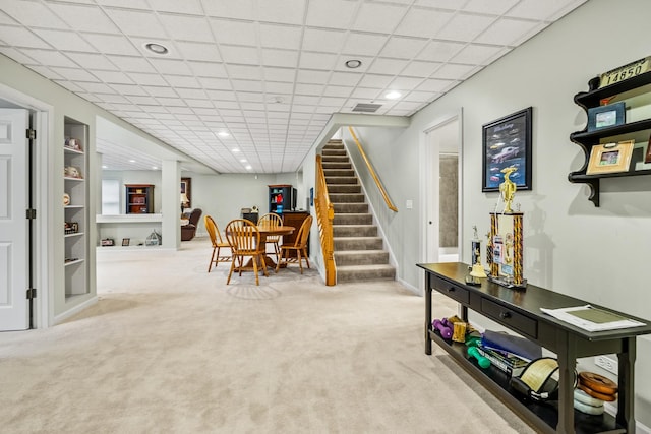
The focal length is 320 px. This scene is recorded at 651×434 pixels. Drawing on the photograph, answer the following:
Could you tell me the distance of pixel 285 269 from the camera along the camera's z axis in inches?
229

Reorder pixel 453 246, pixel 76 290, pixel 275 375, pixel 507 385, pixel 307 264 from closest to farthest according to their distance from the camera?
pixel 507 385 → pixel 275 375 → pixel 76 290 → pixel 307 264 → pixel 453 246

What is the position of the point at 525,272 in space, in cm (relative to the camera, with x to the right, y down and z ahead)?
(150, 42, 240)

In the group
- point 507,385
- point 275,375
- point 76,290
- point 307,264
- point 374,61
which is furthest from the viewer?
point 307,264

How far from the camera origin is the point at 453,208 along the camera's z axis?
7.71m

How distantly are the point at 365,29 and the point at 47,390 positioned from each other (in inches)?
124

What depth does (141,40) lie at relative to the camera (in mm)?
2334

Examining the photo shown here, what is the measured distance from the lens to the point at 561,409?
136 cm

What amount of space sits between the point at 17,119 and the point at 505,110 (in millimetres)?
4298

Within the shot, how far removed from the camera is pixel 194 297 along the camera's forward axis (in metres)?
4.09

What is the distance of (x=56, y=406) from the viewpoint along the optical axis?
1.85 m

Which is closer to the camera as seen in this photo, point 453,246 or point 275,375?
point 275,375

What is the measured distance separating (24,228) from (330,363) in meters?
3.05

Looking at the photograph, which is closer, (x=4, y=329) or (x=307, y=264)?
(x=4, y=329)

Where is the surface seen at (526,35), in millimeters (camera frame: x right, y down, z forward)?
(1436, -1302, 2279)

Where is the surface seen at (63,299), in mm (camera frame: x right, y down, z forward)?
(-2725, 857, 3316)

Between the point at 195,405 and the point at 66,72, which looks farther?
the point at 66,72

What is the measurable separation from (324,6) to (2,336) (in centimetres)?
384

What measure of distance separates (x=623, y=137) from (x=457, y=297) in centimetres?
128

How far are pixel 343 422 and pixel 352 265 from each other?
11.3 ft

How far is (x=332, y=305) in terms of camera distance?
3.74m

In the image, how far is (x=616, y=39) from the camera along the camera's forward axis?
175cm

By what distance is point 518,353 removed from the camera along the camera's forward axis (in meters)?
1.98
